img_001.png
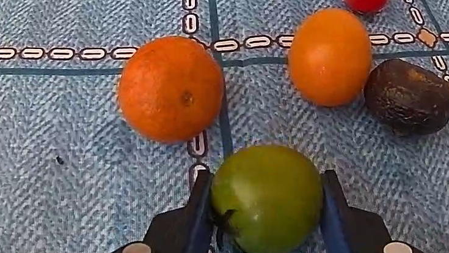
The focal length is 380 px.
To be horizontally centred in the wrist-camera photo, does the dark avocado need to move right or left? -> left
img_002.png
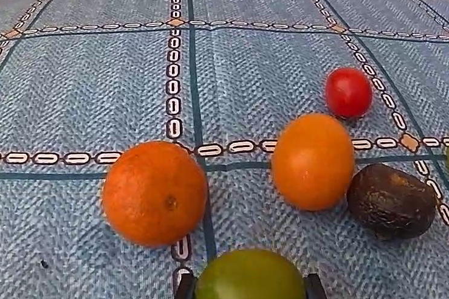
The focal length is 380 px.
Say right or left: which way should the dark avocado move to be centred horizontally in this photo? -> left
